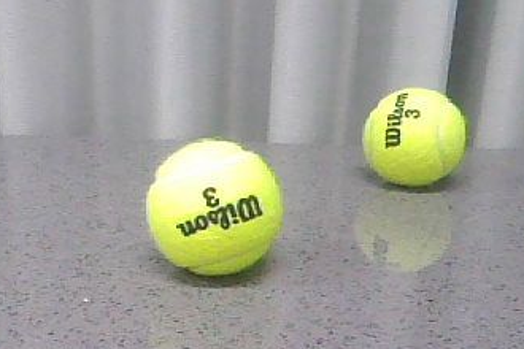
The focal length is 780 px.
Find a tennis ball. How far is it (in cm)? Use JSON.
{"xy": [213, 194], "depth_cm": 36.4}
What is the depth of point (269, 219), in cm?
37.7
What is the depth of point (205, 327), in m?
0.345
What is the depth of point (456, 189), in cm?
54.5
